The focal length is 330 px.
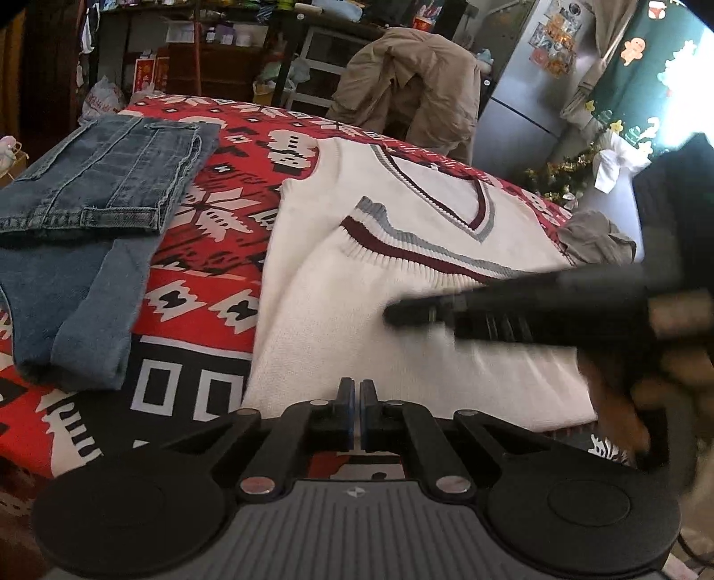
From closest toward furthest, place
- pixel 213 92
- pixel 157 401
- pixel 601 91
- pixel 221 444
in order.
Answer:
1. pixel 221 444
2. pixel 157 401
3. pixel 601 91
4. pixel 213 92

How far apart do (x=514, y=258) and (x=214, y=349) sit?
13.15 inches

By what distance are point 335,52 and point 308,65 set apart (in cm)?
16.7

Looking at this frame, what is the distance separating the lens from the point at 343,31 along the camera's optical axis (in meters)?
1.255

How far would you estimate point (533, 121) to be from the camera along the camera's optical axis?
137.0 cm

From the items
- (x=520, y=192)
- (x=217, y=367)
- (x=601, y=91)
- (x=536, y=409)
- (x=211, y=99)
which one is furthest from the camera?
(x=601, y=91)

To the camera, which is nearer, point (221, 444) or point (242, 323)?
point (221, 444)

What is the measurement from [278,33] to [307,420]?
1841 mm

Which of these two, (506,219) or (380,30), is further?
(380,30)

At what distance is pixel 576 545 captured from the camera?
36 mm

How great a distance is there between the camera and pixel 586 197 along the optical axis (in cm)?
130.5

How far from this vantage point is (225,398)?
0.152 meters

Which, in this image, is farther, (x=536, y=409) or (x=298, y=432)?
(x=536, y=409)

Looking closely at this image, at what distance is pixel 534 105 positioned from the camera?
1.301 m

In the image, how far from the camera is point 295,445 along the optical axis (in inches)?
2.96

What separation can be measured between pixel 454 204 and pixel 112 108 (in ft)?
6.420

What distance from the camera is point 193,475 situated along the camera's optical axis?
0.188ft

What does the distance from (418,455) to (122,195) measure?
232 mm

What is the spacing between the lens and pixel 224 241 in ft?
0.731

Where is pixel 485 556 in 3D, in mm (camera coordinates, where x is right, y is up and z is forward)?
(21, -39, 39)

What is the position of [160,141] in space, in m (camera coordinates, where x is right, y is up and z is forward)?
(-0.180, 0.156, 0.237)

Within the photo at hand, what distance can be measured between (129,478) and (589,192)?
183.4cm

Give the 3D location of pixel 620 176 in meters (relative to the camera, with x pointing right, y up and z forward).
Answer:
(1.243, 0.638, 1.098)
